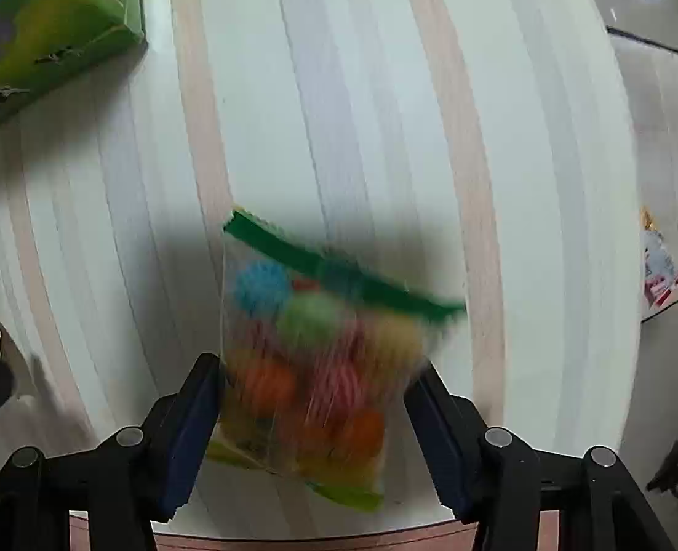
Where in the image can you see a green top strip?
[344, 277]

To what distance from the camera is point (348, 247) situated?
0.443ft

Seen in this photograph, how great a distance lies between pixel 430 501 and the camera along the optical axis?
0.517 feet

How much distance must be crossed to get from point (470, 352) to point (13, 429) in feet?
0.841

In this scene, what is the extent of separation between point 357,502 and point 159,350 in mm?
97

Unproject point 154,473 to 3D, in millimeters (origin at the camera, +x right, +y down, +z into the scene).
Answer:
(-36, 40, 63)

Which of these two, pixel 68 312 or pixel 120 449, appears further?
pixel 68 312

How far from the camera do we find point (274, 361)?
0.316ft

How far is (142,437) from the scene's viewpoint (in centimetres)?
6.9

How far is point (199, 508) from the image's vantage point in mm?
157

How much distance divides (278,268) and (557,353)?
12.6 centimetres

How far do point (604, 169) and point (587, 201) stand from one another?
0.018m

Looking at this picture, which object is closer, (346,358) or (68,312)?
(346,358)

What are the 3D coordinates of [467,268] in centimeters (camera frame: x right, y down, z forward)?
(4.8, -0.3, 13.7)

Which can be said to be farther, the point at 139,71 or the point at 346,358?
the point at 139,71

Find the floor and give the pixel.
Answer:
(666, 401)

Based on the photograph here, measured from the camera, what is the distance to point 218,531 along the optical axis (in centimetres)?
16.0

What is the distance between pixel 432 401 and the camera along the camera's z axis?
9.2cm

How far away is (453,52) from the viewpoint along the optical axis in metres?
0.122
